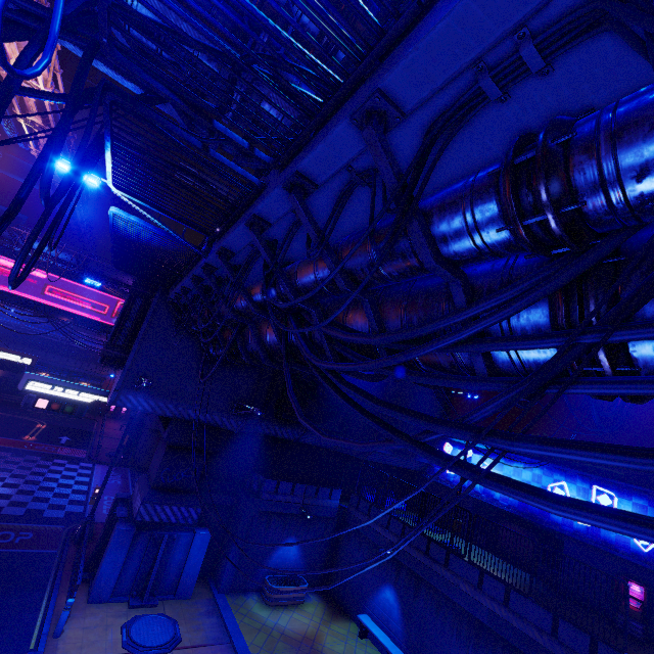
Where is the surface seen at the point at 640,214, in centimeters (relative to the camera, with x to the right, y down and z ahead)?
(210, -76, 219)

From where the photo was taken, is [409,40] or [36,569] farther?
[36,569]

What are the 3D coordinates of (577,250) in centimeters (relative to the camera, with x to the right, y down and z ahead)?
(200, -61, 261)

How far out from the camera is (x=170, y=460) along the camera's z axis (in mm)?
15305

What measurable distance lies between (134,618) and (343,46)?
18221mm

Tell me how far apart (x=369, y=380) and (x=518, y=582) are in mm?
16342

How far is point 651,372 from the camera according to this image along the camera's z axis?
2.66 metres

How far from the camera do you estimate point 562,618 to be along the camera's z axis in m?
10.4

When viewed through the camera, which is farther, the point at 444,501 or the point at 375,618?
the point at 375,618

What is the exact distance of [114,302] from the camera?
30.2 meters

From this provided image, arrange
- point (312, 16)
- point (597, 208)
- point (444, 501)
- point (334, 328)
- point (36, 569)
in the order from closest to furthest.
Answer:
point (597, 208) < point (312, 16) < point (444, 501) < point (334, 328) < point (36, 569)

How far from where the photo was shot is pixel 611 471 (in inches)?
625

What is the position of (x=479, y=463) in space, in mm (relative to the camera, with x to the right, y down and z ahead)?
(1431, 1278, 3062)

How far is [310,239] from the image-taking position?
4.65 meters

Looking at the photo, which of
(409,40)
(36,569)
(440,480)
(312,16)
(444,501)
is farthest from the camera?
(440,480)

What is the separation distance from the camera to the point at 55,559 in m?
14.9

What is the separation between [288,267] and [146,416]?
114 ft

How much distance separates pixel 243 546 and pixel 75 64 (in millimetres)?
93897

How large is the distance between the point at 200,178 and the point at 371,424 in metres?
4.67

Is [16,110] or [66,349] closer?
[16,110]

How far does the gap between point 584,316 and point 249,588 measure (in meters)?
19.6

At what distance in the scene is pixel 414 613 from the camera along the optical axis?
13.9 m

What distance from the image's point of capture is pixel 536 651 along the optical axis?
10375mm
